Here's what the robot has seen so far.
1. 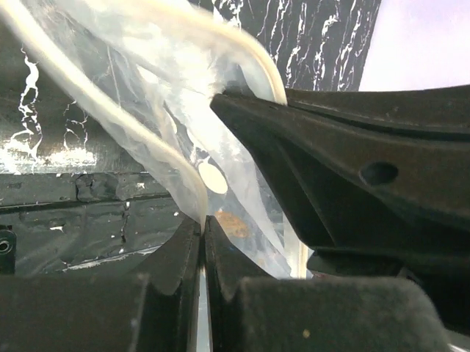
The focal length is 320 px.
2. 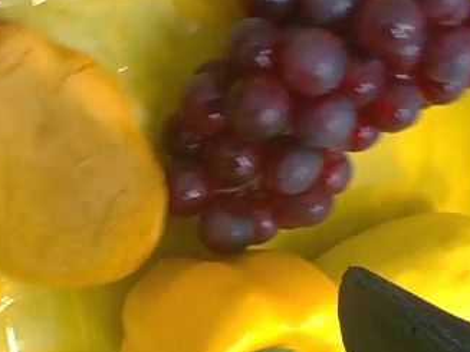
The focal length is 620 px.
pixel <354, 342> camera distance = 14.3 cm
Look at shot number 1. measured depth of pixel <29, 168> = 24.5 cm
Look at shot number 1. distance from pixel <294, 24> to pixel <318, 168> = 45.2 cm
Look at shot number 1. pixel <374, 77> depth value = 82.7 cm
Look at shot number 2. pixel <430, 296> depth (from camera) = 25.9 cm
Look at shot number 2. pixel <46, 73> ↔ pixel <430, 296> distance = 17.9 cm
